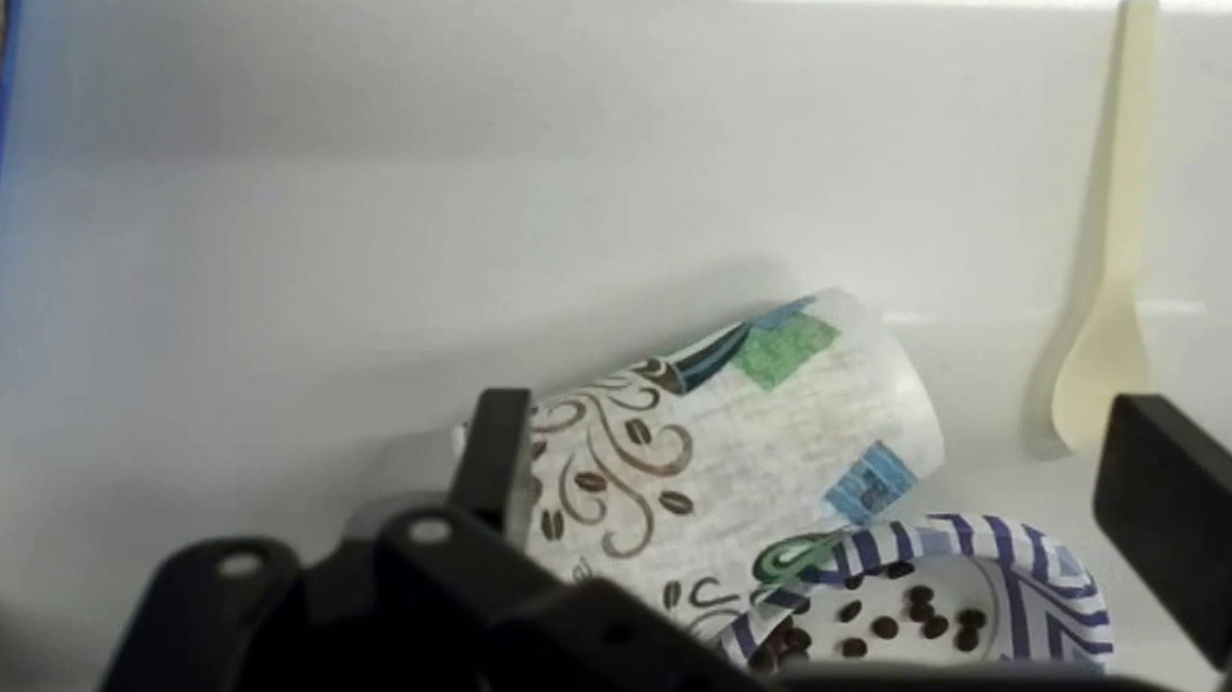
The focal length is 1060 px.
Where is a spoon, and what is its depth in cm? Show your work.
Pixel: (1107, 364)
Opposite edges: (1089, 448), (1152, 85)
Size in the image = √((1152 - 1089)² + (448 - 85)²) = 368 px
True size ≈ 11.8 cm
Distance from the camera = focal length · true size / size in the image = 1060 · 11.8 / 368 = 34.0 cm
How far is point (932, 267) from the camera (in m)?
0.32
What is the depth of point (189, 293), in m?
0.29
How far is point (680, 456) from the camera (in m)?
0.28
